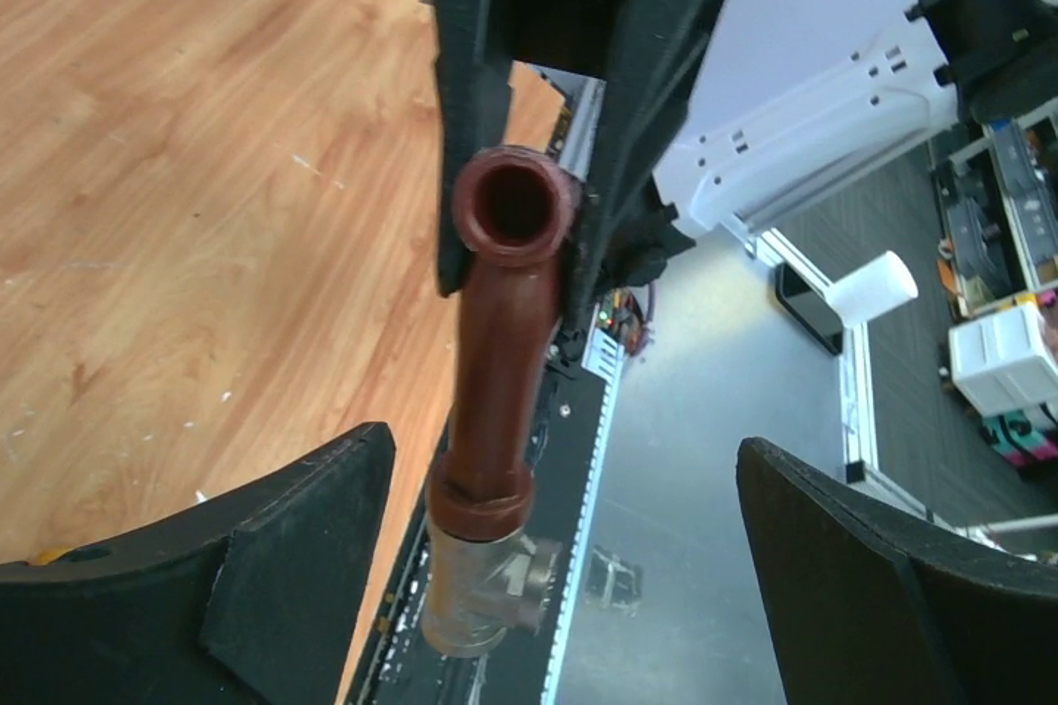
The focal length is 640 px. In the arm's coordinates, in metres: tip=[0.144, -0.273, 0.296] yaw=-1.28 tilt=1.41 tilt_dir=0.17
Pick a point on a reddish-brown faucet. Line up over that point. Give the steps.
Reddish-brown faucet: at (501, 353)
Where the gripper would land: (530, 453)
Offset right in the picture ≈ -0.026 m
Offset up in the picture ≈ 0.008 m
Picture right, in the arm's axes = (cos(yaw), sin(yaw)) = (cos(-1.28), sin(-1.28)) = (0.287, -0.958)
Picture up, in the arm's axes = (-sin(yaw), cos(yaw)) = (0.958, 0.287)
Move = offset right × picture right + offset up × picture up = -0.026 × (0.287, -0.958) + 0.008 × (0.958, 0.287) = (0.000, 0.027) m
Target = tip + move = (0.144, -0.273) + (0.000, 0.027) = (0.144, -0.246) m
Length of the move = √(0.000² + 0.027²) = 0.027 m
Lined up to begin with (within 0.02 m)? 0.027 ≥ 0.02, so no
